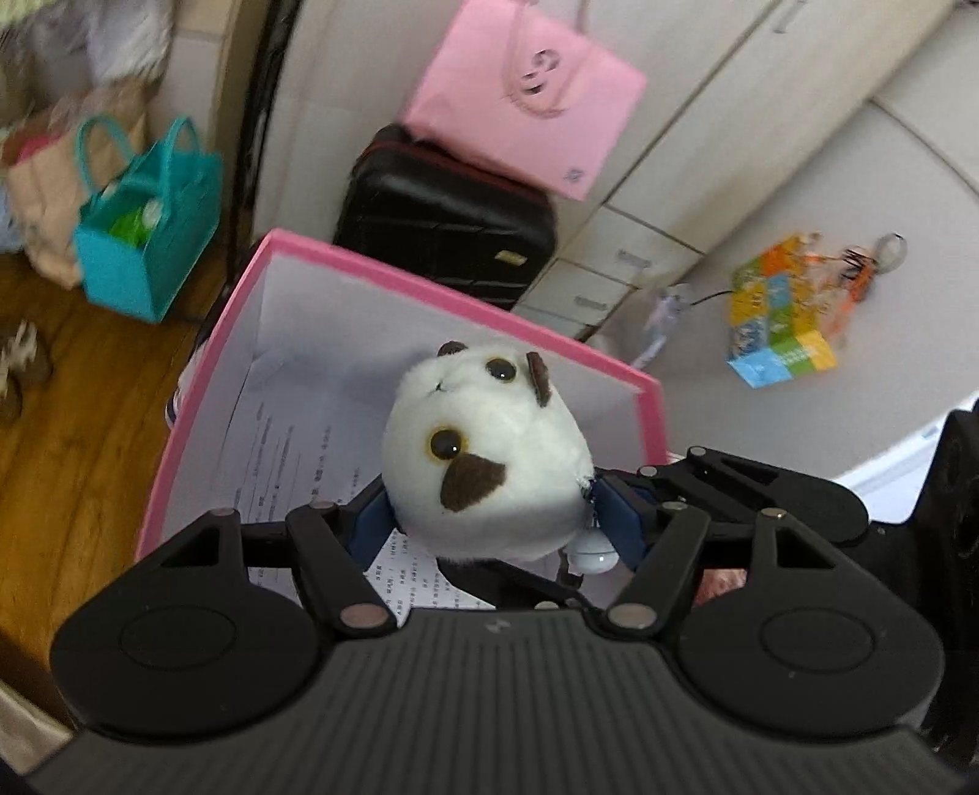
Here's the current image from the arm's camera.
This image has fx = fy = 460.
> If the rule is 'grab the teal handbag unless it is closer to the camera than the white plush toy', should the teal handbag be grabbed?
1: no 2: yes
2
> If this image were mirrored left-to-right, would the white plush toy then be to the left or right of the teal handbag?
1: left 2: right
1
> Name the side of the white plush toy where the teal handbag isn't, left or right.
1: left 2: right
2
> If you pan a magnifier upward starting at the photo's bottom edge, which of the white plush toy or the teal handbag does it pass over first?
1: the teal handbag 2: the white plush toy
2
